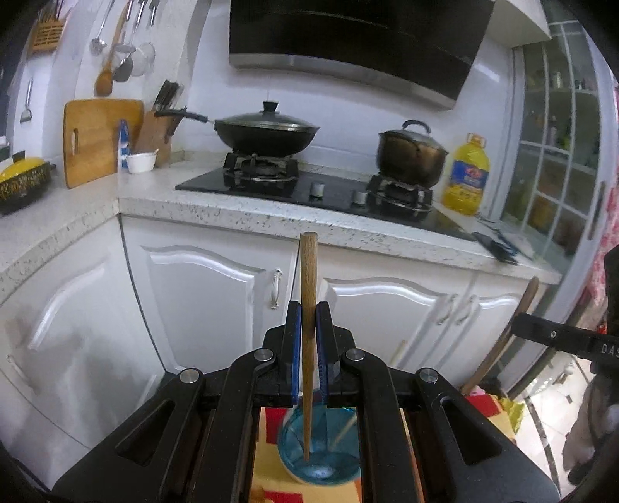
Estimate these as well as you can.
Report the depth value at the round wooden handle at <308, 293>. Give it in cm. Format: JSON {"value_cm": 11.2}
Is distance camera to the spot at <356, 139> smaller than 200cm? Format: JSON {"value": true}
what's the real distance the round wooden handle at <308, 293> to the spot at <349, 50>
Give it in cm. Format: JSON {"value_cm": 90.1}
